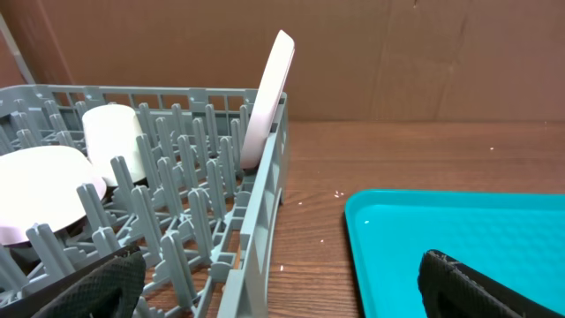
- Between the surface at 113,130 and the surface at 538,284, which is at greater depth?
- Seen from the camera, of the surface at 113,130 and the surface at 538,284 the further one is the surface at 113,130.
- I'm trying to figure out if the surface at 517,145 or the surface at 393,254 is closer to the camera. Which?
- Looking at the surface at 517,145 and the surface at 393,254, what sits nearer the lens is the surface at 393,254.
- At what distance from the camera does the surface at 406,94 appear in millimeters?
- From where the picture was taken, the surface at 406,94 is about 583 mm away.
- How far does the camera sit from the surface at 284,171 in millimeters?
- The distance between the lens and the surface at 284,171 is 416 mm.
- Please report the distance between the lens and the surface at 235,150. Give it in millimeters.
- The surface at 235,150 sits 416 mm from the camera.
